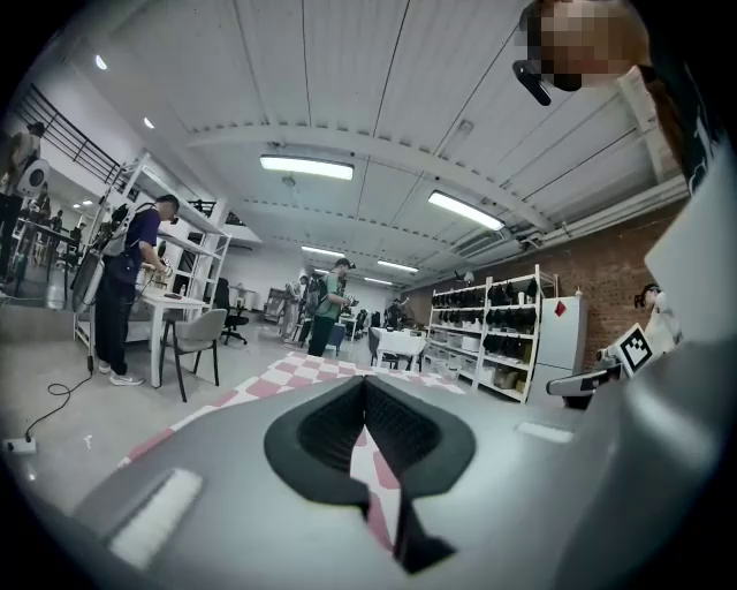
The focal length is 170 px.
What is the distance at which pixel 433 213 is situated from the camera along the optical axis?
112.89 inches

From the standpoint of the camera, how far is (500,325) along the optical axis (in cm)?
245.0

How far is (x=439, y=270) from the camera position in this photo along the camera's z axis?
5.473 m

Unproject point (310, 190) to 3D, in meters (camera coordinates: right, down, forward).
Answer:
(-0.953, -1.804, 2.821)

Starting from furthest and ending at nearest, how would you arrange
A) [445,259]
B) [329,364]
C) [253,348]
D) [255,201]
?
[445,259] > [255,201] > [253,348] > [329,364]

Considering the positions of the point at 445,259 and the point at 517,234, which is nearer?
the point at 517,234

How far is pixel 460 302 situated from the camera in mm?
3618

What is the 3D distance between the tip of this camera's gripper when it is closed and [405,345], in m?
2.362

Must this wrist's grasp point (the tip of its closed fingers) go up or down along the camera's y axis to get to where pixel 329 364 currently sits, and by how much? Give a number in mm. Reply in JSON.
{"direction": "down", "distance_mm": 247}

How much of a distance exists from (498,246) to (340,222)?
3.344m

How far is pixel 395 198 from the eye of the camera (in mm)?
2702

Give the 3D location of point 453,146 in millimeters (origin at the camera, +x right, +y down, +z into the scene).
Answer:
(1022, -1627, 1499)

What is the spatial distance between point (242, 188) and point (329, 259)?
3048mm

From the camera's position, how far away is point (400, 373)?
27.19 inches

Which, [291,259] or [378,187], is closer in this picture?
[378,187]

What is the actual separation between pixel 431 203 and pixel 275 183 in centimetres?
276.9

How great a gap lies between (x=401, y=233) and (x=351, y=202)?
134.7 centimetres

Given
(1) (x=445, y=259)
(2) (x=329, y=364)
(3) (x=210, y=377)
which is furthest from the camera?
(1) (x=445, y=259)

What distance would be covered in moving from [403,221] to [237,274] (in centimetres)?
517.6

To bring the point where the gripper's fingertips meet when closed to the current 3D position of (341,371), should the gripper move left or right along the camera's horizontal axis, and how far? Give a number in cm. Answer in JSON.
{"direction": "left", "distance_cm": 8.9}

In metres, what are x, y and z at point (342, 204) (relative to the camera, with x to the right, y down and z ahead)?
(-0.393, -1.654, 3.133)

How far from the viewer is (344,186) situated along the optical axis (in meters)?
2.592

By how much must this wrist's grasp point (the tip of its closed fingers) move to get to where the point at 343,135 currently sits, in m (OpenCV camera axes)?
(-0.226, -1.816, 1.467)

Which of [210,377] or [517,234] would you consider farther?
[517,234]

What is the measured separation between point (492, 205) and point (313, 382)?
10.562ft

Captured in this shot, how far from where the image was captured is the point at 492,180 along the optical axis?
1758mm

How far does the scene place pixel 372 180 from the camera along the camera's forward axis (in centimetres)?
236.5
